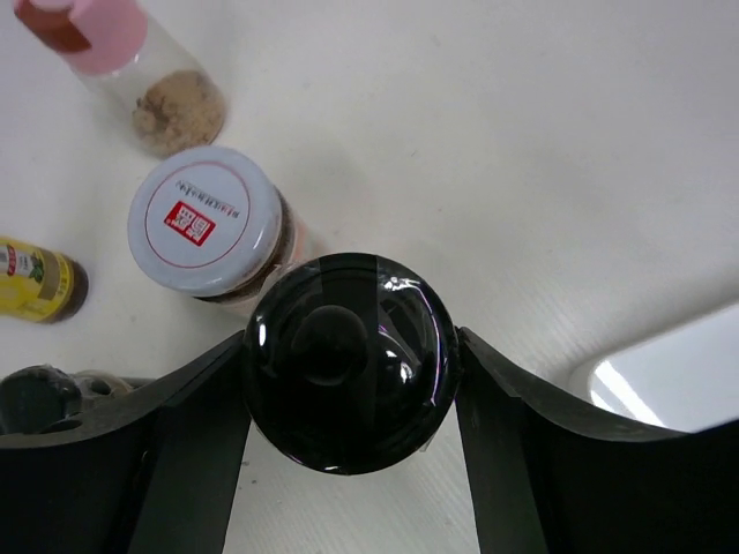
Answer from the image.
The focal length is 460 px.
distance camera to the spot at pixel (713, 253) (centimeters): 23.3
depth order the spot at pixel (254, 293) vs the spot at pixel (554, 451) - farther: spot at pixel (254, 293)
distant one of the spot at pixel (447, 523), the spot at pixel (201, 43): spot at pixel (201, 43)
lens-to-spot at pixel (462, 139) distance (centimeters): 26.9
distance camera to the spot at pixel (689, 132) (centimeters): 24.9
